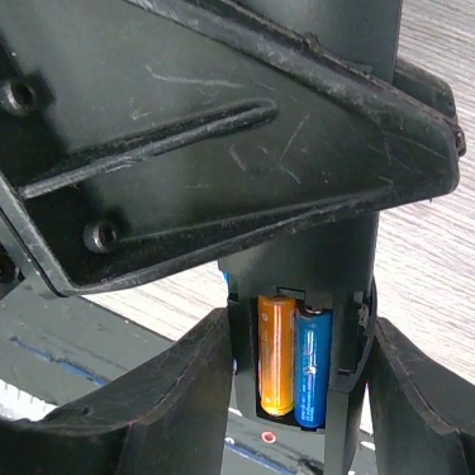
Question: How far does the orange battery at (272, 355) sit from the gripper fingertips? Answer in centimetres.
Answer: About 1.8 centimetres.

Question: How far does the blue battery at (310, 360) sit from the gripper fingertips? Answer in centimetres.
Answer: About 1.8 centimetres.

